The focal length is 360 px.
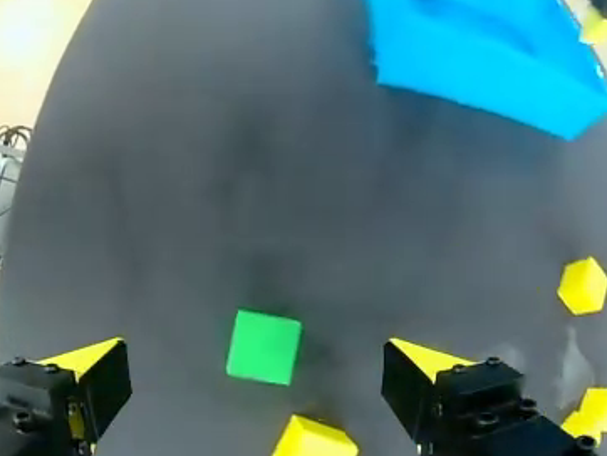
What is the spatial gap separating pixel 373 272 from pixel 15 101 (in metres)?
1.227

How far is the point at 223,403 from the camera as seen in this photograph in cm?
16.6

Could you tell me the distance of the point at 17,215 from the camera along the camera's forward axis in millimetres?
174

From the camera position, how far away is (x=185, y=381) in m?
0.166

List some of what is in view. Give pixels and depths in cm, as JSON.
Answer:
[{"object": "green cube", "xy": [264, 347], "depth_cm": 15.0}, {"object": "yellow cube", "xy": [312, 453], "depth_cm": 13.9}]

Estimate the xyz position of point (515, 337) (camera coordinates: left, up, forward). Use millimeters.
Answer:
(-141, -72, 196)

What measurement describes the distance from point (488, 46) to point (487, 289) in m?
0.156

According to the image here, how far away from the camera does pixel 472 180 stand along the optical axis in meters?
0.223

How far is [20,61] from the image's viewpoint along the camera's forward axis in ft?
2.806

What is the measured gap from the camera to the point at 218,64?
221 millimetres

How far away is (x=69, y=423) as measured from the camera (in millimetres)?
59

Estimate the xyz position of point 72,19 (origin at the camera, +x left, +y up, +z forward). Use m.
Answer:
(0.828, 0.775, 0.931)

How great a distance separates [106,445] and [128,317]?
7.8 centimetres

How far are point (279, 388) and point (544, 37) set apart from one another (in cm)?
42.9

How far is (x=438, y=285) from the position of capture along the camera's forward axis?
0.652 feet

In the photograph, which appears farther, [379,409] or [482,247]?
[482,247]

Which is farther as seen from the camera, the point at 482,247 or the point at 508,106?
the point at 508,106
